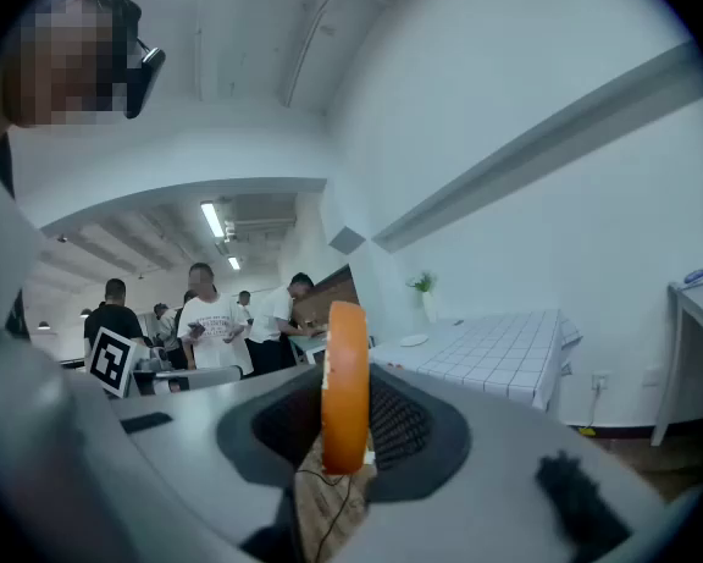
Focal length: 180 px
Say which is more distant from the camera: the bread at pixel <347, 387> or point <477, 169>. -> point <477, 169>
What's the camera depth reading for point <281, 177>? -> 1.36 m
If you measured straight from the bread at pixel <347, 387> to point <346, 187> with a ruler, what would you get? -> 1.67 m
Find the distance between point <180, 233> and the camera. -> 3.38 m
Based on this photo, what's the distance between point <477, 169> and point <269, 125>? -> 1.92 m
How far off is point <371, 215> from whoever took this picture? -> 1.39 m
